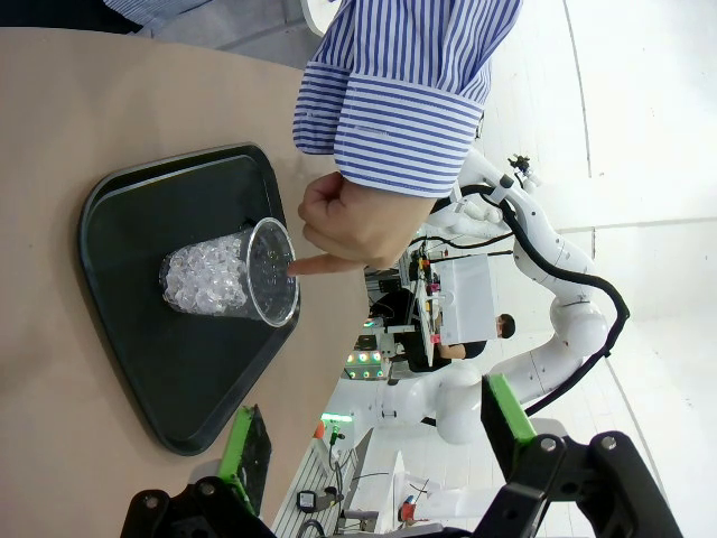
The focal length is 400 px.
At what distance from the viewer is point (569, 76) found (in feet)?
11.291

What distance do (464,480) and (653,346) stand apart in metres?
2.663

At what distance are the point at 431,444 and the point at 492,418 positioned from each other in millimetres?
3358

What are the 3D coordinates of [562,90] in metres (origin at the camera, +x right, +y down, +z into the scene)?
(2.040, -2.101, 3.527)

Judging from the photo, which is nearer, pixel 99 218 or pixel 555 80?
pixel 99 218

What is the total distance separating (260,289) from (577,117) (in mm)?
4375

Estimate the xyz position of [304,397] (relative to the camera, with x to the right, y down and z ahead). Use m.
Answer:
(-0.103, 0.172, 0.633)

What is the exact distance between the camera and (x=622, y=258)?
399.8cm

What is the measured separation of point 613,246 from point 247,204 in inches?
180.12

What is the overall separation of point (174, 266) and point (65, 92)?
0.182 metres

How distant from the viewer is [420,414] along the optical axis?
930mm

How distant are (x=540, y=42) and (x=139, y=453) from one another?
455.6 cm

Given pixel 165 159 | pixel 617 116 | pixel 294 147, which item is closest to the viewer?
pixel 165 159

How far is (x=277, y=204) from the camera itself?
55.5 centimetres

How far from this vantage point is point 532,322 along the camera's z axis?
14.545 feet

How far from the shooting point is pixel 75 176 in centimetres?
24.4

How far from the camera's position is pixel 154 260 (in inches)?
13.10

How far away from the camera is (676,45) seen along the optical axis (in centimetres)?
284.5

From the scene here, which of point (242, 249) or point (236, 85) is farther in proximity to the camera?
point (236, 85)

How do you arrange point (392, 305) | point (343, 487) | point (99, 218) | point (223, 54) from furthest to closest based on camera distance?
point (392, 305) > point (343, 487) > point (223, 54) > point (99, 218)

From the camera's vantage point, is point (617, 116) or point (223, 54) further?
point (617, 116)

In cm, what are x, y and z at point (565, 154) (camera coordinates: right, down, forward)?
(211.0, -146.5, 380.5)

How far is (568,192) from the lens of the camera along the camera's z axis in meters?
3.957
